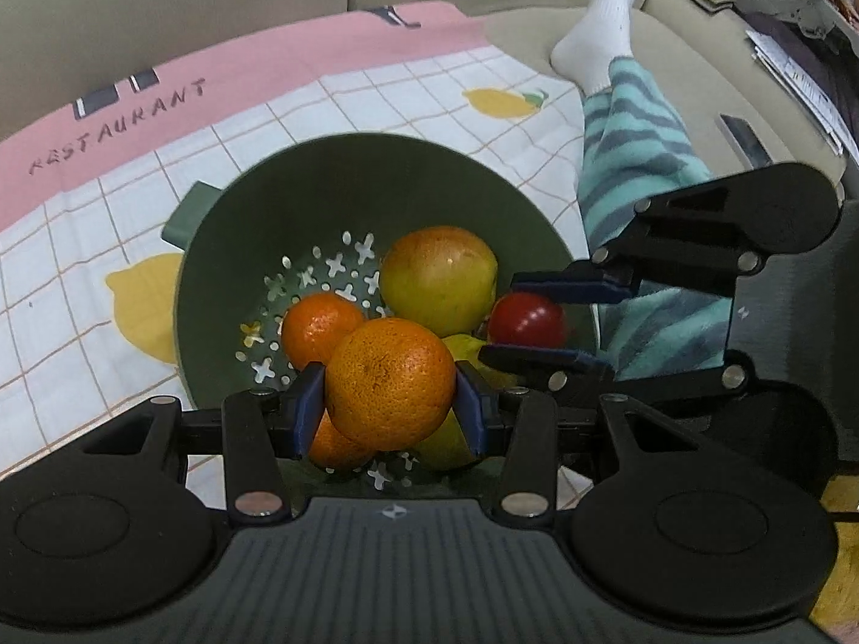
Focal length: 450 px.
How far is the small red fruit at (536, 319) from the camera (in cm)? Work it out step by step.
True size ≈ 3.3 cm
Opposite edges: (488, 316), (566, 322)
Apparent size = √((566 - 488)² + (322 - 316)²) = 78 px
Distance = focal length · true size / apparent size = 450 · 3.3 / 78 = 19.0 cm
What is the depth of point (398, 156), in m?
0.24
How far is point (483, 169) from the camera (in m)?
0.24
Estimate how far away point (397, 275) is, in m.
0.24
